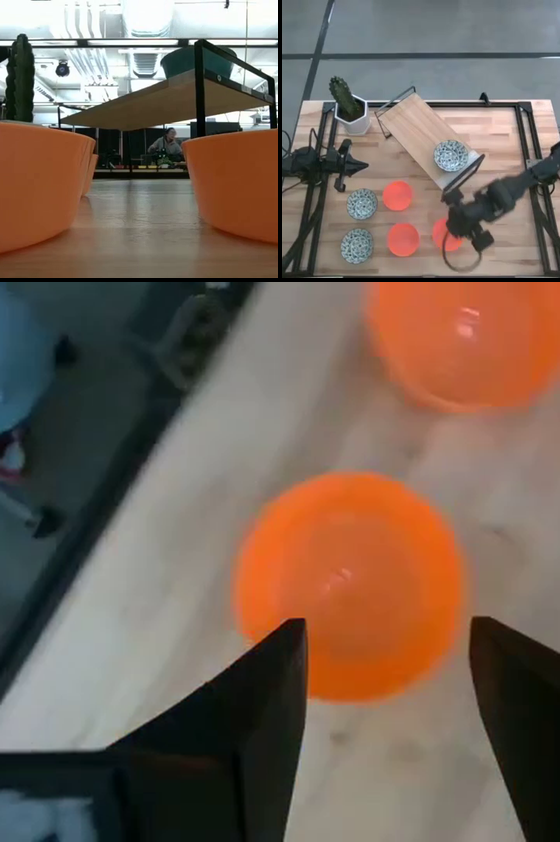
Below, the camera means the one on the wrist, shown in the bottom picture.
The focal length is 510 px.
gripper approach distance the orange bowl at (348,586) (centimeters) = 18
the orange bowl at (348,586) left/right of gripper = left
